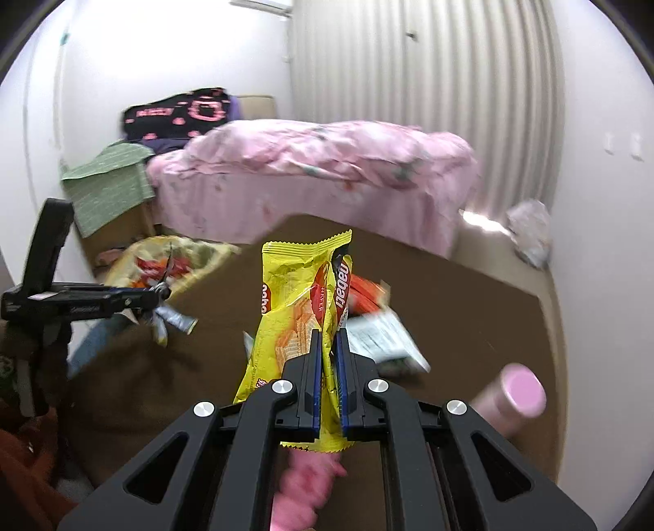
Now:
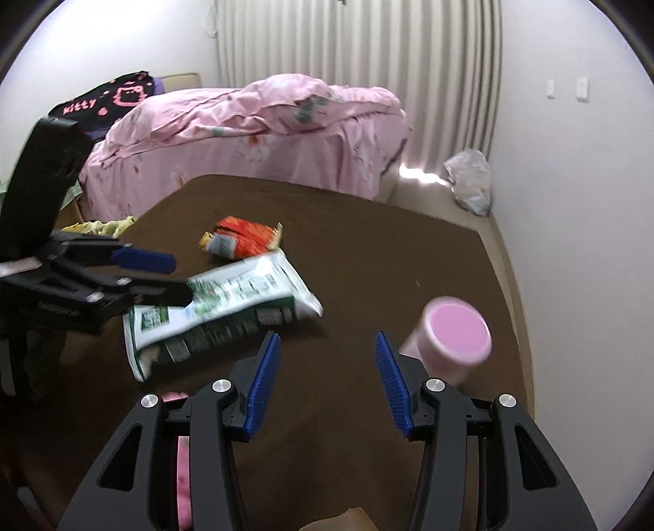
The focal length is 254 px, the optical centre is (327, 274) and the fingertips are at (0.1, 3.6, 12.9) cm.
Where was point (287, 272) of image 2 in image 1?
[399, 330]
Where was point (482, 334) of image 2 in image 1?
[540, 396]
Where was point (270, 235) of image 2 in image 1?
[378, 293]
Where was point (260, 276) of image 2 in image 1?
[379, 333]
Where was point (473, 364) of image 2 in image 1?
[532, 417]
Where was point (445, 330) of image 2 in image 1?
[517, 392]
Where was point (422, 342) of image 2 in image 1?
[501, 401]
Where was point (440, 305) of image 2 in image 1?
[514, 372]
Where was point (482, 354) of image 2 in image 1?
[538, 410]
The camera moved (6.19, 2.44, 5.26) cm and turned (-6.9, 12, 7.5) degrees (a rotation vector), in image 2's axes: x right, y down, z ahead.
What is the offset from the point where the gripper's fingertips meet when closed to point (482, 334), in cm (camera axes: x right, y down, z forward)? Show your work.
In image 1: (540, 396)
Lens distortion: too large to triangulate
Depth: about 13.7 cm
Right of the camera: about 9.9 cm
Down from the camera: about 3.8 cm
Offset = (right, down, depth) - fingertips = (9.9, 3.8, 13.7) - (0.1, 3.6, 12.9) = (9.8, 0.2, 0.8) cm
Between the fingers? no
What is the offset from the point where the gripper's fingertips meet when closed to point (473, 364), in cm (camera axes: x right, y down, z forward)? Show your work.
In image 1: (532, 417)
Lens distortion: too large to triangulate
Depth: about 12.8 cm
Right of the camera: about 8.9 cm
Down from the camera: about 5.5 cm
Offset = (right, down, depth) - fingertips = (8.9, 5.5, 12.8) - (0.1, 3.6, 12.9) = (8.8, 1.9, -0.1) cm
Between the fingers? no
